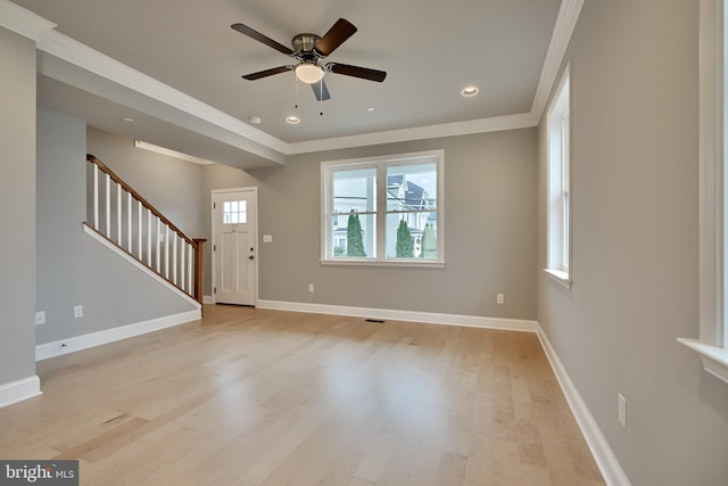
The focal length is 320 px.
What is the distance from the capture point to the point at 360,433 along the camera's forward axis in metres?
1.95

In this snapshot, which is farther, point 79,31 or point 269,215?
point 269,215

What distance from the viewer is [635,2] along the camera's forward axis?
1.30m

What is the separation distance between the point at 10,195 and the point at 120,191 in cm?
185

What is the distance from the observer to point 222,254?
242 inches

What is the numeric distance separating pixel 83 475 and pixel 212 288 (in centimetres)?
491

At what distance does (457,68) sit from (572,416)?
2.92 m

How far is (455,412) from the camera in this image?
2.18m

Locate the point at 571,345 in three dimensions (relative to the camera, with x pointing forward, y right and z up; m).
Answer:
(2.32, 1.48, -0.73)

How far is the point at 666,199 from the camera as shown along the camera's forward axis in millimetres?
1086

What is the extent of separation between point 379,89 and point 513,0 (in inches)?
58.7

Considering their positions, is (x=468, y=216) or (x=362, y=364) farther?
(x=468, y=216)

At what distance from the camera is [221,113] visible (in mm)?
4020

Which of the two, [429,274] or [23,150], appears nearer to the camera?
[23,150]

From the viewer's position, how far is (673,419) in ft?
3.44

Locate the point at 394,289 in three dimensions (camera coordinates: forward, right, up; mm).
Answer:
(4801, 446, -689)

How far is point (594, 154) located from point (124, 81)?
3834 millimetres

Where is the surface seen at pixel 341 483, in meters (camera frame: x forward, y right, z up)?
(1.53, -0.10, -1.13)

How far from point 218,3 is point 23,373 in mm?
2965

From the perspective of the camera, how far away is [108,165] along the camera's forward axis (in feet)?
15.7

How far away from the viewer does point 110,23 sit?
2381mm

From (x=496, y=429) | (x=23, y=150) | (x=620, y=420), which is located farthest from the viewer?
(x=23, y=150)

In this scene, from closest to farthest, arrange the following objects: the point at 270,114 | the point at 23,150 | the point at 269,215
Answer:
1. the point at 23,150
2. the point at 270,114
3. the point at 269,215
